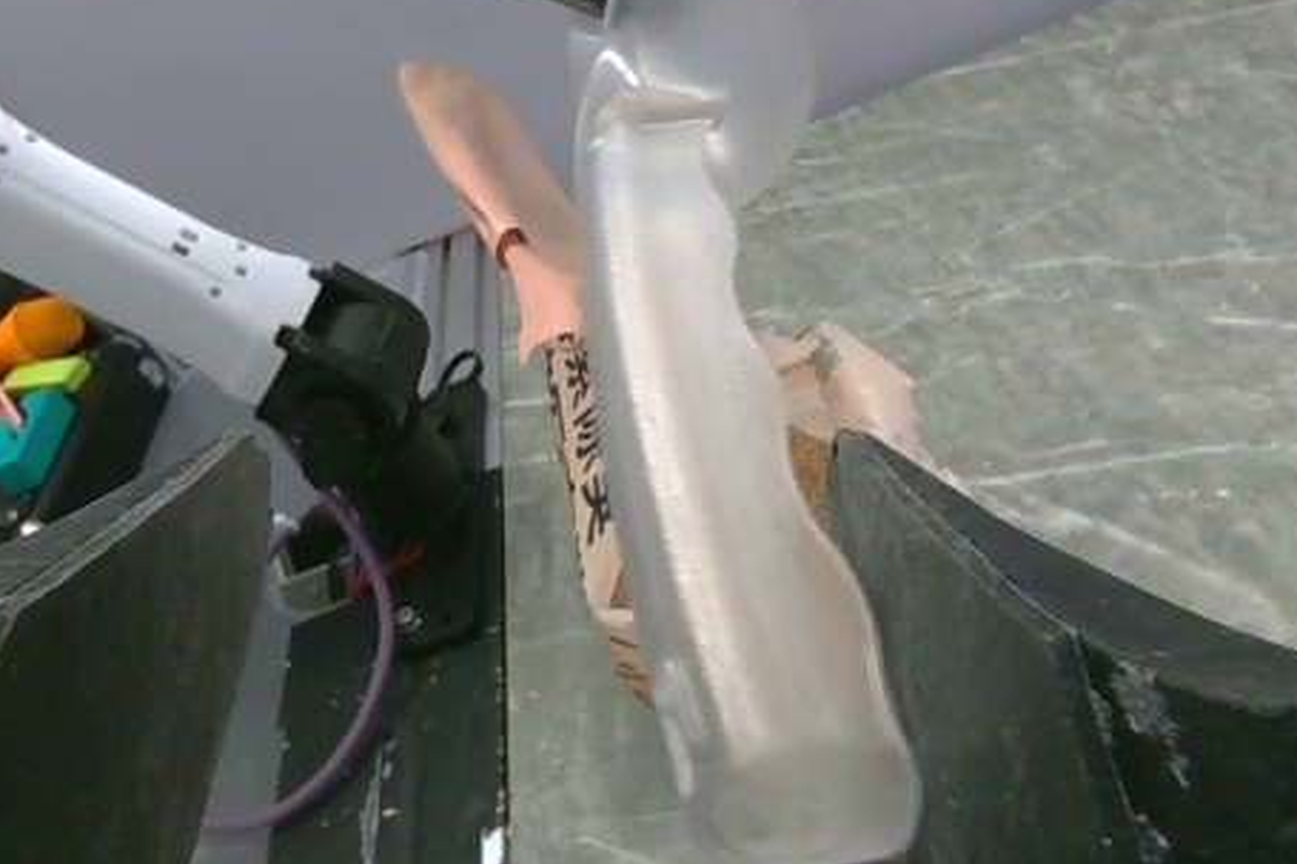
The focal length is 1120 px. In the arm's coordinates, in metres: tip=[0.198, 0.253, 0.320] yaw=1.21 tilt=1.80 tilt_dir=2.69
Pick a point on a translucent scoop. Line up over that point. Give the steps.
Translucent scoop: pixel (796, 779)
Going straight down, the gripper lands: below the image
Offset right in the image ~ 0.026 m
Offset up in the image ~ -0.048 m, after correcting for the viewing angle (in raw pixels, the point is above the landing spot)
Image right, in the arm's axes = (cos(yaw), sin(yaw)) = (cos(1.21), sin(1.21)) = (0.353, 0.936)
Image up, in the arm's axes = (-sin(yaw), cos(yaw)) = (-0.936, 0.353)
Move = offset right * image right + offset up * image up = 0.026 * (0.353, 0.936) + (-0.048) * (-0.936, 0.353) = (0.054, 0.007) m
Goal = tip + move = (0.198, 0.253) + (0.054, 0.007) = (0.252, 0.260) m
Distance to move = sqrt(0.054**2 + 0.007**2) = 0.054 m
Lined up before the move (within 0.02 m)? 0.054 >= 0.02, so no
